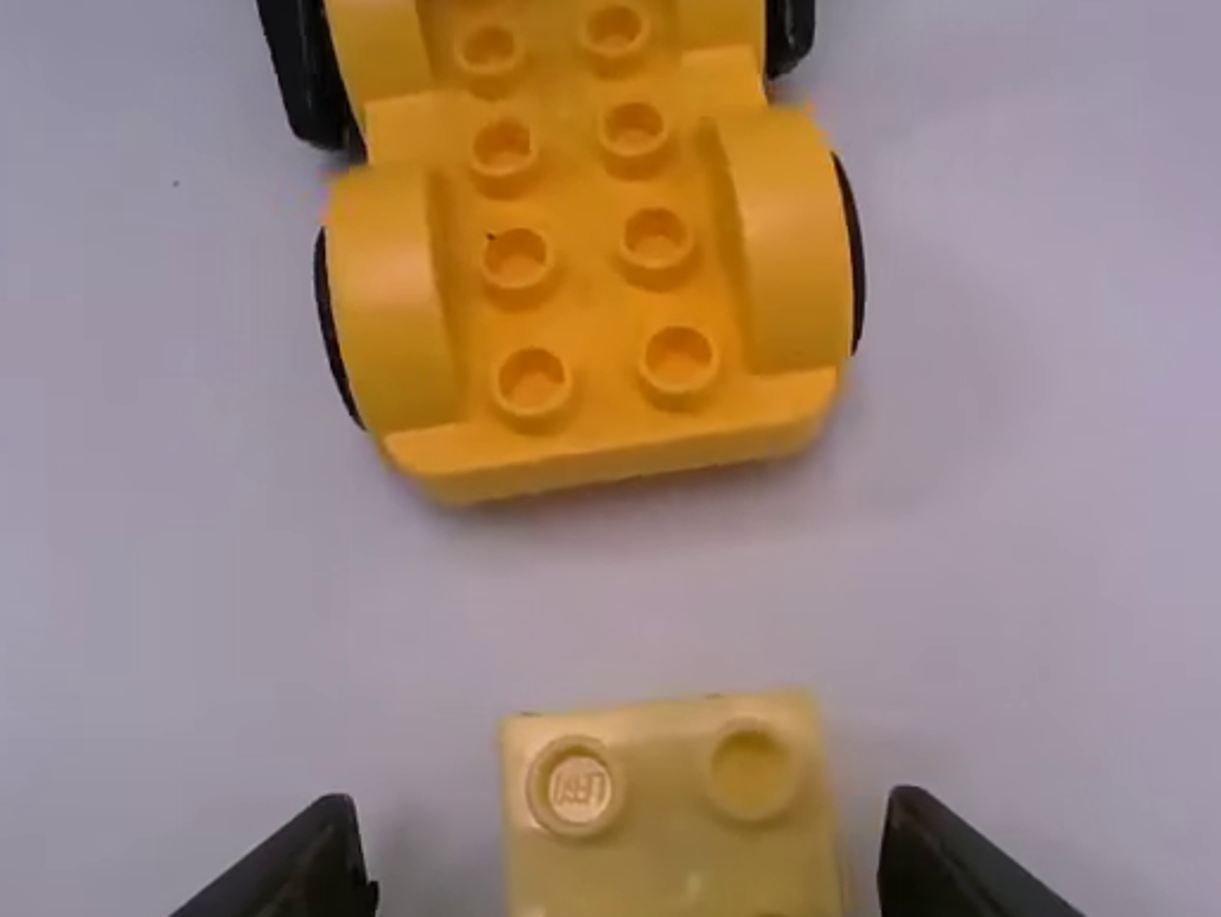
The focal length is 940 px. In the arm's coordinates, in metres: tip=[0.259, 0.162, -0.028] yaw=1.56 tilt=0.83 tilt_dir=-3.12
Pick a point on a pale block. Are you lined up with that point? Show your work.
Pale block: at (668, 837)
Spot straight below the gripper: (625, 844)
Gap right in the picture ≈ 0.005 m
Gap up in the picture ≈ 0.001 m
Picture right, in the arm's axes = (cos(yaw), sin(yaw)) = (cos(1.56), sin(1.56)) = (0.011, 1.000)
Picture up, in the arm's axes = (-sin(yaw), cos(yaw)) = (-1.000, 0.011)
Move = gap right × picture right + gap up × picture up = 0.005 × (0.011, 1.000) + 0.001 × (-1.000, 0.011) = (-0.001, 0.005) m
New position = tip + move = (0.259, 0.162) + (-0.001, 0.005) = (0.258, 0.167) m
Length of the move = √((-0.001)² + 0.005²) = 0.005 m
Lined up (within 0.02 m)? 0.005 < 0.02, so yes
